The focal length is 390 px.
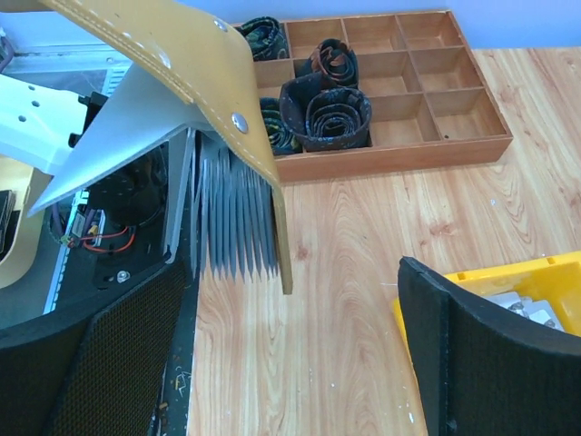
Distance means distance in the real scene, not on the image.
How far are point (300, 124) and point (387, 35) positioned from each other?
0.858 feet

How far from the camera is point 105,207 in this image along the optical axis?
0.40 meters

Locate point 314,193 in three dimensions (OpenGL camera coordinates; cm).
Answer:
(3.1, 3.1, -48.7)

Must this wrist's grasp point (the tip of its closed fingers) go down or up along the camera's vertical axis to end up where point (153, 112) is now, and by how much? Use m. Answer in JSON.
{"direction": "up", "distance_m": 0.051}

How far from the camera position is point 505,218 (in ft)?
1.52

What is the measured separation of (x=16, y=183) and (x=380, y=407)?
19.38 inches

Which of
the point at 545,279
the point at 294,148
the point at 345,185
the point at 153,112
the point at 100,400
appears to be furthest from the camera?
the point at 345,185

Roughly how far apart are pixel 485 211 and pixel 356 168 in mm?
166

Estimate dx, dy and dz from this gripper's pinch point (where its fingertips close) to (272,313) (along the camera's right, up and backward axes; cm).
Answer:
(-1.9, -8.3, -26.6)

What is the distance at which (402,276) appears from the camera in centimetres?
14.1

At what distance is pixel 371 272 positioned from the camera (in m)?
0.43

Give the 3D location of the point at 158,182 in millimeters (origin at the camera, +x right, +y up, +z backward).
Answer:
(-154, 42, -463)

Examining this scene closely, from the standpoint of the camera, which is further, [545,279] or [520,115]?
[520,115]

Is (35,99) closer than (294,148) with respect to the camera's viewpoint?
Yes

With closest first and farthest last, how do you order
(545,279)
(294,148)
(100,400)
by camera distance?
(100,400)
(545,279)
(294,148)

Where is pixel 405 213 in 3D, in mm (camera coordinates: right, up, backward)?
(140, 6, -469)

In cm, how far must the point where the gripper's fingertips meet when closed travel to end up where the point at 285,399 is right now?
27.4

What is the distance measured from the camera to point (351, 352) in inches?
15.48

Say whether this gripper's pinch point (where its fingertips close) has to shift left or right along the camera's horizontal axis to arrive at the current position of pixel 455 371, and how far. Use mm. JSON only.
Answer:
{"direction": "right", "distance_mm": 39}

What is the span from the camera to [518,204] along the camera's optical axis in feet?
1.54

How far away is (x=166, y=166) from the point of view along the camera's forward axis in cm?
49.2

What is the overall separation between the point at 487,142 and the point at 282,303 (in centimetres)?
31.2

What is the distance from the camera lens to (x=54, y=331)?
8.0 centimetres

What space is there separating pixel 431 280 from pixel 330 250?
0.34 meters

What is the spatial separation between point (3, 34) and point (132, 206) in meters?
0.42

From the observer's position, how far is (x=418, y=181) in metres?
0.49
